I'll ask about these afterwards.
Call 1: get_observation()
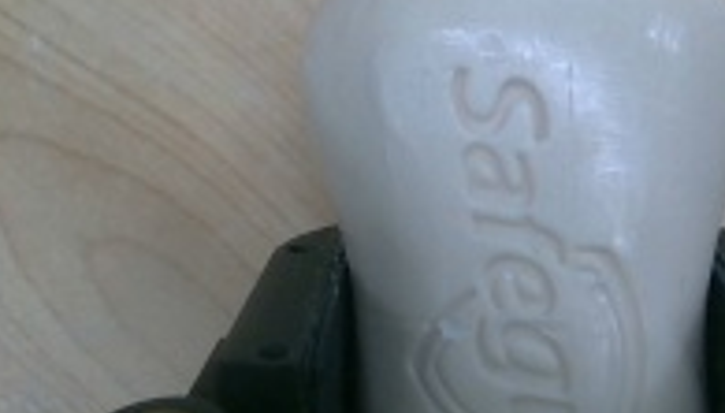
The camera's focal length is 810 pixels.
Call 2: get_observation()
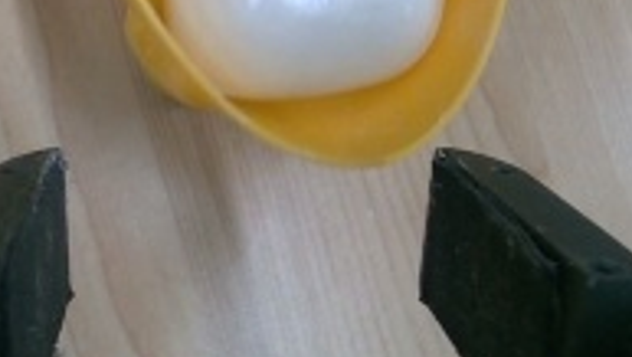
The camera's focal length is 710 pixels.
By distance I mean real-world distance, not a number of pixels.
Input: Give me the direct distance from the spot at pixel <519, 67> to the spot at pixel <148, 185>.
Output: 10.0 cm.
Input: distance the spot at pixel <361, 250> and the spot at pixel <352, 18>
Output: 7.2 cm.
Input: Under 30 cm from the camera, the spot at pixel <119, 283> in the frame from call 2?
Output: Yes.
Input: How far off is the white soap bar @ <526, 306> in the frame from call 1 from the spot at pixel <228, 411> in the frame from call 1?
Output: 2.7 cm.
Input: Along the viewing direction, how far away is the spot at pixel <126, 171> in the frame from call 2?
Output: 15.8 cm.
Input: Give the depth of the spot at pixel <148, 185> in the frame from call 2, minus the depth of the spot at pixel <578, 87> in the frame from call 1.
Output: 9.0 cm.
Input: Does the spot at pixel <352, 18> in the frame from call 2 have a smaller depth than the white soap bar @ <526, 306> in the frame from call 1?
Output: No.
